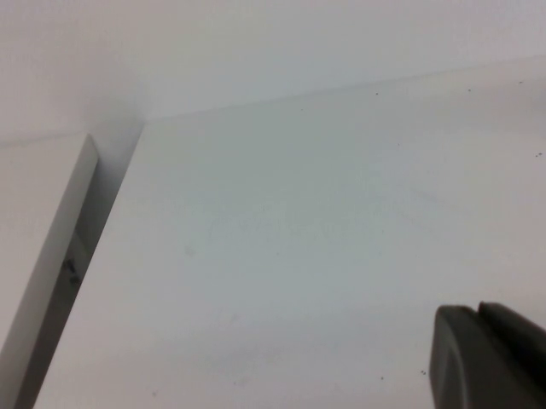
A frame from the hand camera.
Query: For the white ledge near (47, 256) and pixel (319, 355), whose distance to the camera is larger?
Result: white ledge near (47, 256)
Query: Check if pixel (213, 195) is closer to camera than pixel (345, 308). (Y/N)
Result: N
Query: Find the distance between the white ledge near (47, 256) and pixel (345, 308). Measure in inches. Digits only.
Result: 9.3
Query: Depth of pixel (252, 207) from the viewer (inches)? Digits only.
Result: 15.4
